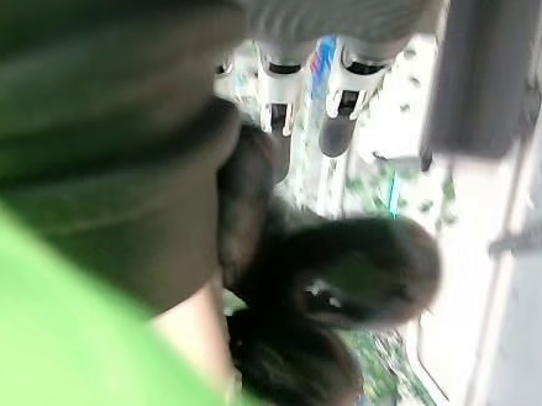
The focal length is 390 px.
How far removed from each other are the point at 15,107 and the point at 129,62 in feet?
0.08

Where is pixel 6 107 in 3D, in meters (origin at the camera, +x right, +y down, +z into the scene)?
(-0.054, -0.019, 0.077)

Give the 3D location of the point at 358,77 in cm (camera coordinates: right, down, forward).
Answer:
(2.7, -4.0, 13.5)

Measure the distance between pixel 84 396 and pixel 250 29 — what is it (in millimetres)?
82

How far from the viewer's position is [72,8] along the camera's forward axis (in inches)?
2.77

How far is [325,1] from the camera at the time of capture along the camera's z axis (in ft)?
0.26

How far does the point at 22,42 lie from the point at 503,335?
2.645 feet

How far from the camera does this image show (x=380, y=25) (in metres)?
0.09

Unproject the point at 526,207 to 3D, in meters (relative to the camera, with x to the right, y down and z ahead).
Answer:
(0.399, 0.012, 0.675)

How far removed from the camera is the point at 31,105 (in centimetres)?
7.7

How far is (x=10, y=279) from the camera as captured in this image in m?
0.08

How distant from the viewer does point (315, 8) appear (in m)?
0.08

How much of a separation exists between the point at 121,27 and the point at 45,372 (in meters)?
0.07

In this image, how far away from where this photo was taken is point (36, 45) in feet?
0.24

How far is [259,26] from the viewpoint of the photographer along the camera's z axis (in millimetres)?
83

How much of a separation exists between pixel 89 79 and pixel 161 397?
69 mm

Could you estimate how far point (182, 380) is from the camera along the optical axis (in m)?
0.08
